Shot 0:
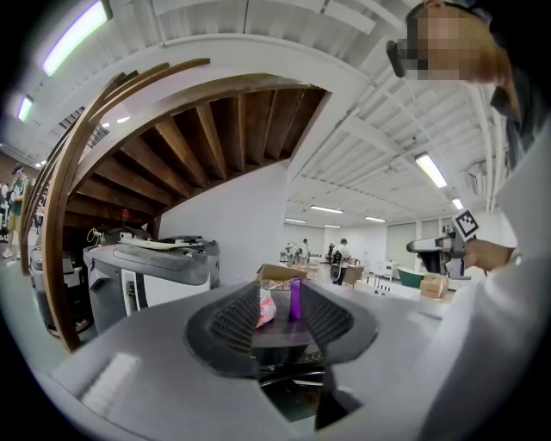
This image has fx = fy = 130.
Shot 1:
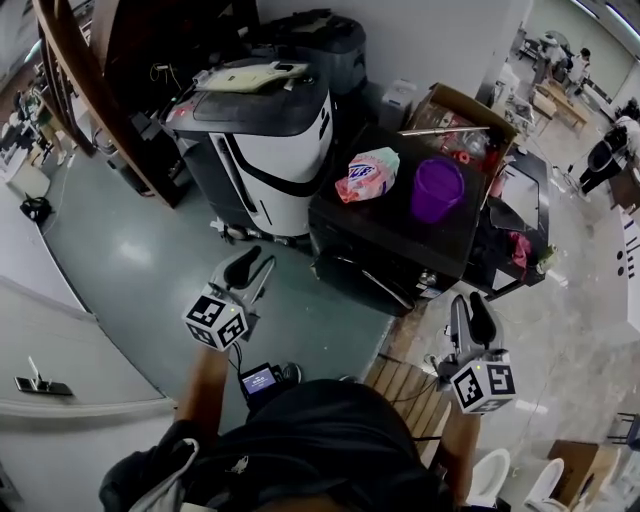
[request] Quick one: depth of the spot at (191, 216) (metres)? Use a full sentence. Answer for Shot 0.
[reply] Along the camera's viewing axis, the spot at (191, 216) is 1.55 m out.
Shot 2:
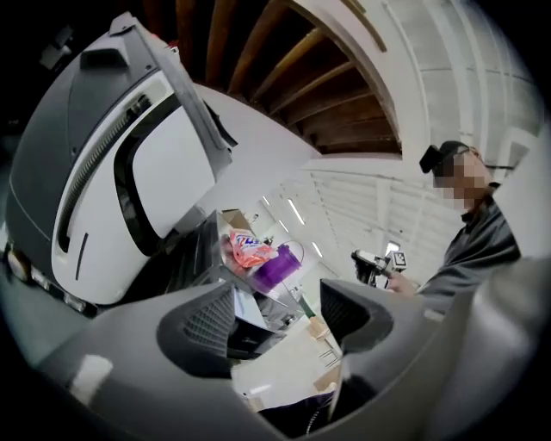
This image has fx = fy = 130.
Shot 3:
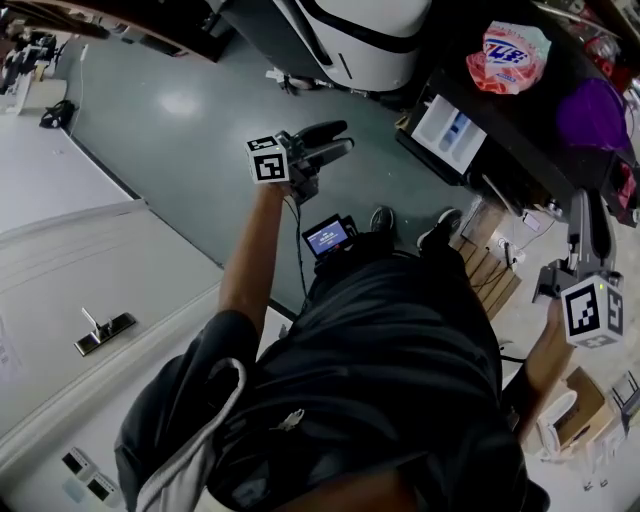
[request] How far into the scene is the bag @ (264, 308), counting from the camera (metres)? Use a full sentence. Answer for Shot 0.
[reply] The scene depth at the bag @ (264, 308) is 0.45 m.
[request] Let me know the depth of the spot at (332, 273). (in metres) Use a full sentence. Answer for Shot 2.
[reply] The camera sees the spot at (332, 273) at a depth of 5.99 m.
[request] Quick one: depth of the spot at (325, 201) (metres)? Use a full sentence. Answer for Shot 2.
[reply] The distance between the lens and the spot at (325, 201) is 2.98 m.
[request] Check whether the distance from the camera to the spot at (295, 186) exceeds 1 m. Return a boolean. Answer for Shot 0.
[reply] true
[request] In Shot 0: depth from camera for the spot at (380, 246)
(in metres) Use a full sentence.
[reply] The z-distance from the camera to the spot at (380, 246) is 5.08 m.
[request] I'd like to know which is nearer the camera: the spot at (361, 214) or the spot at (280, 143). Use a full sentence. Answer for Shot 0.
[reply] Of the two, the spot at (361, 214) and the spot at (280, 143), the one nearest the camera is the spot at (280, 143).
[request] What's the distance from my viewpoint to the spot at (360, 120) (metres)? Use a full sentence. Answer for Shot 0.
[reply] The range from the camera to the spot at (360, 120) is 1.10 m.
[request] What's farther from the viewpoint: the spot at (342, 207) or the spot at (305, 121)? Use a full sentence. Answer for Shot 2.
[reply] Checking the spot at (342, 207) against the spot at (305, 121), the farther from the camera turns out to be the spot at (342, 207).
